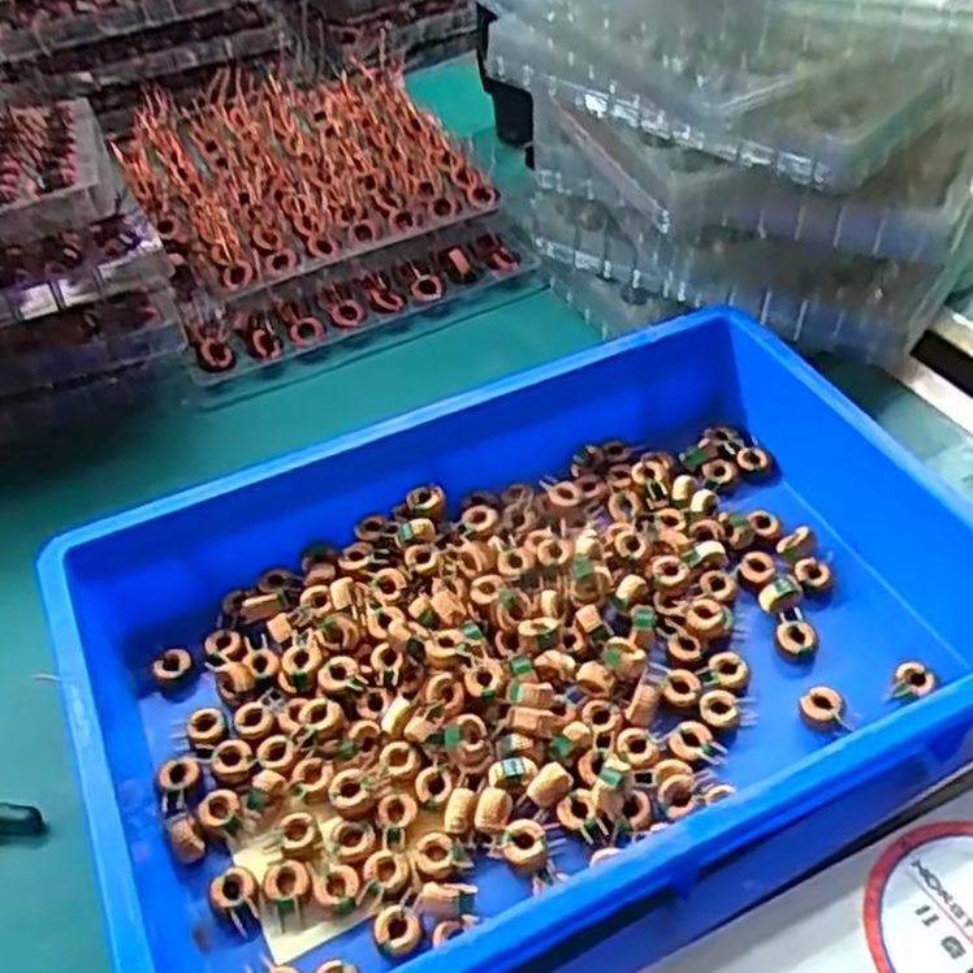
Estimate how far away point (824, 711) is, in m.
0.484
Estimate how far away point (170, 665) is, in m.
0.524
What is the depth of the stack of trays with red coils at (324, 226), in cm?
83.5
